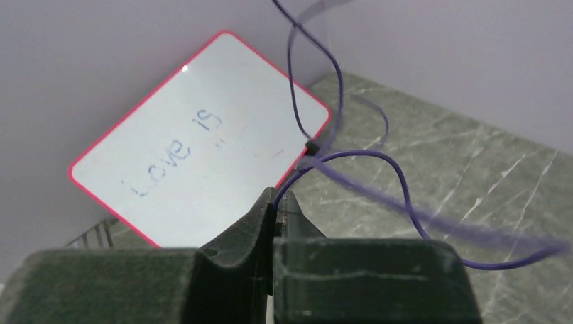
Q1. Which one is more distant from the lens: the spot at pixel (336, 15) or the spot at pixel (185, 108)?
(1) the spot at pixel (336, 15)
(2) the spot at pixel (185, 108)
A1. 1

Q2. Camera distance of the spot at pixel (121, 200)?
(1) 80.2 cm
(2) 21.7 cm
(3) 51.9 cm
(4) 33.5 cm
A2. 3

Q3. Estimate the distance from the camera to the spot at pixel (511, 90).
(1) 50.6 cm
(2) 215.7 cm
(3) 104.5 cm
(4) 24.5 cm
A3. 1

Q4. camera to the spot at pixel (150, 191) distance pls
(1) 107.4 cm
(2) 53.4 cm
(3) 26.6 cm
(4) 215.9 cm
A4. 2

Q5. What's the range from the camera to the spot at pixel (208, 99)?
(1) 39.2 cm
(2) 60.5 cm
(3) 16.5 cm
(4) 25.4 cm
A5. 2

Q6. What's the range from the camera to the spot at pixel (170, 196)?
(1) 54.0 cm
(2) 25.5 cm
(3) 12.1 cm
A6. 1

